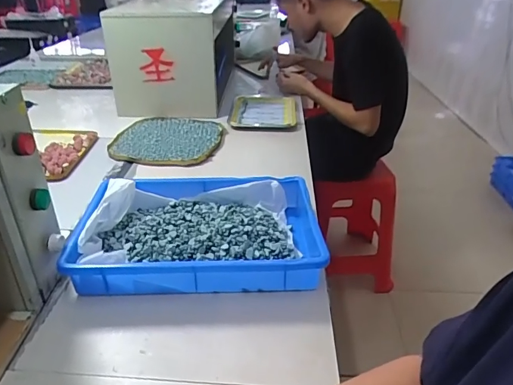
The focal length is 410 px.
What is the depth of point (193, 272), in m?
0.621
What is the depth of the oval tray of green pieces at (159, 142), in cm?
101.6
